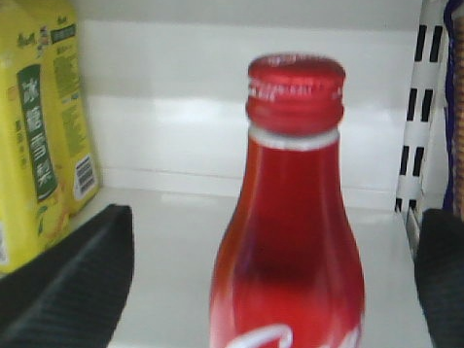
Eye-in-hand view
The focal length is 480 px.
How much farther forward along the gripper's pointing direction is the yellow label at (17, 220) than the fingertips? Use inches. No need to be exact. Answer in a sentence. Moving straight along its axis, the tool tip reaches the level of the yellow label at (17, 220) after 7 inches.
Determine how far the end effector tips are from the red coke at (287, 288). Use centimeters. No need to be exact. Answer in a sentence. The distance separating the red coke at (287, 288) from the fingertips is 2 centimeters.
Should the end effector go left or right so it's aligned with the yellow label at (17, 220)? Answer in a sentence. Compared with the jaws, the yellow label at (17, 220) is off to the left.
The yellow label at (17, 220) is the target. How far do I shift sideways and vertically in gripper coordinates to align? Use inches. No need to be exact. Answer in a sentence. The sideways and vertical offset from the gripper's axis to the yellow label at (17, 220) is 7 inches left and 4 inches down.
